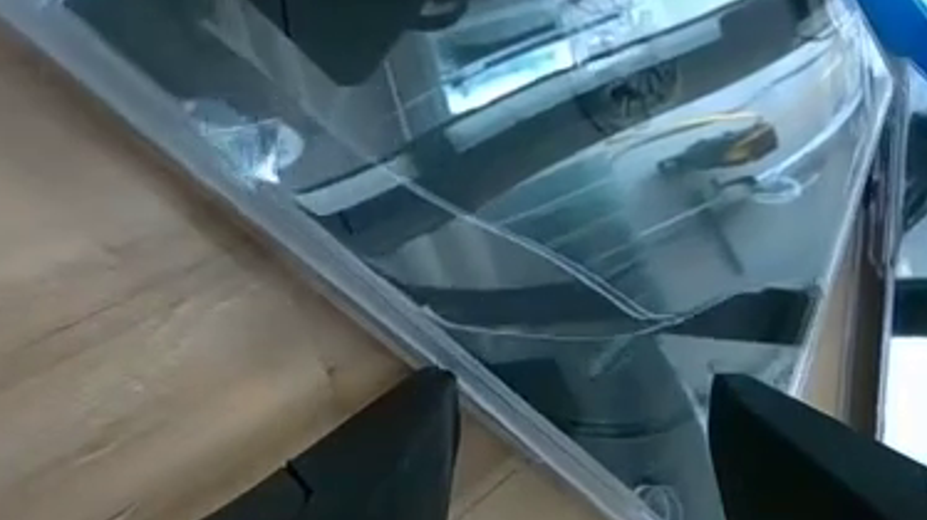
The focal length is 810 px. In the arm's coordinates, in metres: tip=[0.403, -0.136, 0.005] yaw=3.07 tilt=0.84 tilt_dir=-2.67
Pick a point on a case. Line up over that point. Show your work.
Case: pixel (484, 40)
Where the gripper would land: (593, 411)
Error right in the image ~ -0.017 m
Error up in the image ~ 0.049 m
Image right, in the arm's axes = (cos(yaw), sin(yaw)) = (cos(3.07), sin(3.07)) = (-0.997, 0.072)
Image up, in the arm's axes = (-sin(yaw), cos(yaw)) = (-0.072, -0.997)
Move = error right * image right + error up * image up = -0.017 * (-0.997, 0.072) + 0.049 * (-0.072, -0.997) = (0.013, -0.050) m
Goal = tip + move = (0.403, -0.136) + (0.013, -0.050) = (0.416, -0.186) m
Distance to move = sqrt(0.013**2 + (-0.050)**2) = 0.052 m
Lined up to begin with (within 0.02 m)? 0.052 >= 0.02, so no
